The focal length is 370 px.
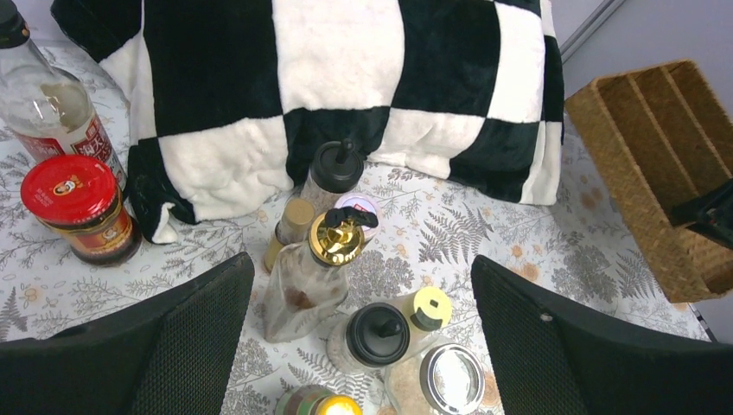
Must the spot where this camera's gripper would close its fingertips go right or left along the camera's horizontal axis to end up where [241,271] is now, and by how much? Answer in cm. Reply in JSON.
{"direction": "left", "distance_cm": 4.3}

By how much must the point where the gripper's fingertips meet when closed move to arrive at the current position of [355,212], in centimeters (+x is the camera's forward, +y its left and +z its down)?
(5.5, 0.5, -1.8)

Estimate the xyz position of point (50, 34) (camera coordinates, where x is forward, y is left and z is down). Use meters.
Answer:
(0.516, 0.445, -0.249)

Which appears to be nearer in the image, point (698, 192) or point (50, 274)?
point (50, 274)

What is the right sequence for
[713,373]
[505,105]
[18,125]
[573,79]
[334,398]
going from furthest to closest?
[573,79] → [505,105] → [18,125] → [334,398] → [713,373]

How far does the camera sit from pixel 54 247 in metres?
0.406

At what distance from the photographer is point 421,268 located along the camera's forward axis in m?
0.542

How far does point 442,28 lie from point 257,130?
269 millimetres

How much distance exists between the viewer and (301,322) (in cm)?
34.1

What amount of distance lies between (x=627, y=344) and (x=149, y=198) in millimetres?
467

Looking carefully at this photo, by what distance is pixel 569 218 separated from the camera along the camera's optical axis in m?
0.689

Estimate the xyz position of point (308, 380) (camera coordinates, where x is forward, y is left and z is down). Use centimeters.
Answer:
(42.9, 7.0, 19.6)

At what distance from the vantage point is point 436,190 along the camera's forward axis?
0.617 m

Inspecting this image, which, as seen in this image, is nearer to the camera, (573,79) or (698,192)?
(698,192)

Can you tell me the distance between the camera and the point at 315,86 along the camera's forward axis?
42.6cm

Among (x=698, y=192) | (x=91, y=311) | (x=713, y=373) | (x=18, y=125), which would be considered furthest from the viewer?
(x=698, y=192)

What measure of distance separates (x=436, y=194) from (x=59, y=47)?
0.587m

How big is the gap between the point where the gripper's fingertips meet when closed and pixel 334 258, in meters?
0.079

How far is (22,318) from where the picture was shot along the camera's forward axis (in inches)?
14.55

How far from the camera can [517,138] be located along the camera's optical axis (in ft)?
1.955

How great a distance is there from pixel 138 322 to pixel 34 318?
1.385ft

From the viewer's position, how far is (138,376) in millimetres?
73

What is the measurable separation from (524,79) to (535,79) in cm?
2.5

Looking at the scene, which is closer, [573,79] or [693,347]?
[693,347]

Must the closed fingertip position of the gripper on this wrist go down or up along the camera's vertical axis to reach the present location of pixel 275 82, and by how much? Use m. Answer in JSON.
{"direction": "up", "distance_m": 0.160}

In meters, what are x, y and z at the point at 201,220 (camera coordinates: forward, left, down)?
(0.460, 0.207, 0.011)
